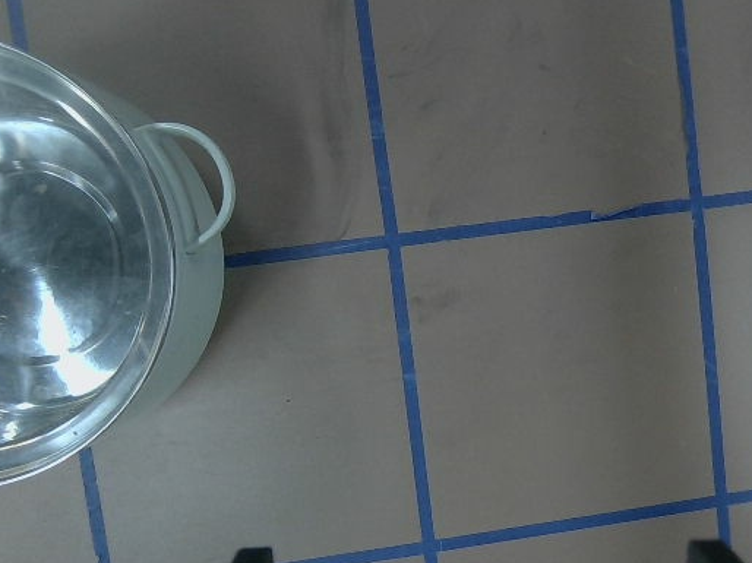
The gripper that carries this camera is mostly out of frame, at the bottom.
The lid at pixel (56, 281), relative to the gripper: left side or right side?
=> I'm going with left.
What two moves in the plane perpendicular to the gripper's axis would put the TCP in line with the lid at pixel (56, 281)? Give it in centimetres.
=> Shift 25.9 cm left and 5.0 cm up.
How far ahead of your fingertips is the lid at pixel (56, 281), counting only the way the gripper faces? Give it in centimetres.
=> Approx. 29.7 cm.
